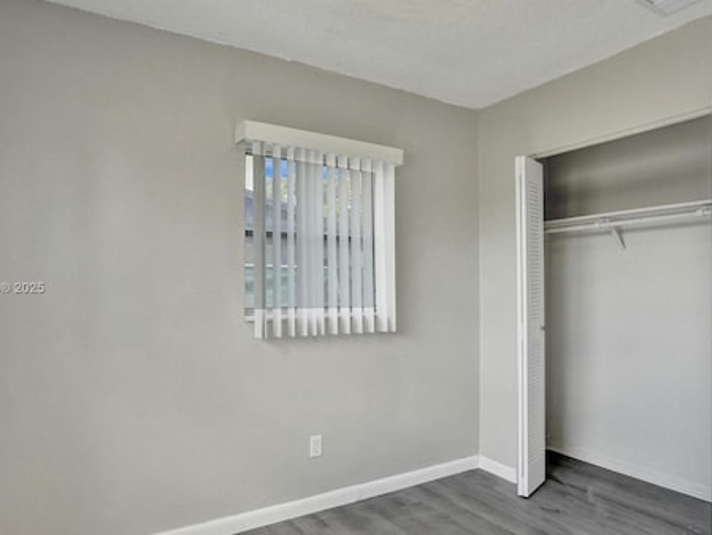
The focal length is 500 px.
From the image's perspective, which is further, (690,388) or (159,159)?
(690,388)

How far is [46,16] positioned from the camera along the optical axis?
230 cm

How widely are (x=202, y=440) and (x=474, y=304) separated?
2.11 metres

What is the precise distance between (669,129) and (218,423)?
3.35 meters

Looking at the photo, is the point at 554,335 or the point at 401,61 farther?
the point at 554,335

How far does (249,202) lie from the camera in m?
2.75

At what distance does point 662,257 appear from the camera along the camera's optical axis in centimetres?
337

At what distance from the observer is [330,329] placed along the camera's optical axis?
295 centimetres

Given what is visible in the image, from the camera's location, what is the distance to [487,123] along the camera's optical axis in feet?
12.1

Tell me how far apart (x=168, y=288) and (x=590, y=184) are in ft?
10.0

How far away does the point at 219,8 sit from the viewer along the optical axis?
7.87 feet

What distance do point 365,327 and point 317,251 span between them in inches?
22.6

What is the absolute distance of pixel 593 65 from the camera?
9.92 feet

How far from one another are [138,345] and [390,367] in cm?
156

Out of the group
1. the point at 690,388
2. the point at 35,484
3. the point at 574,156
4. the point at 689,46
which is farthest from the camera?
the point at 574,156

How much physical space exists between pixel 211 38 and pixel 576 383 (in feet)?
11.2

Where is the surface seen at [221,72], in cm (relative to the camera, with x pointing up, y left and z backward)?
(104, 72, -272)

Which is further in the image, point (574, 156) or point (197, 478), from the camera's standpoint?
point (574, 156)

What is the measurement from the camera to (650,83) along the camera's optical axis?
2.76 metres

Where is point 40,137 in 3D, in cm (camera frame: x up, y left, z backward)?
(58, 142, -225)

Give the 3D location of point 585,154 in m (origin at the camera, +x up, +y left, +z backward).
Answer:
(0.83, -1.71, -3.81)

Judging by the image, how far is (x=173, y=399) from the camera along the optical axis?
2490mm

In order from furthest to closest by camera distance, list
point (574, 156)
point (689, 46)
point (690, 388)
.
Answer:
point (574, 156), point (690, 388), point (689, 46)
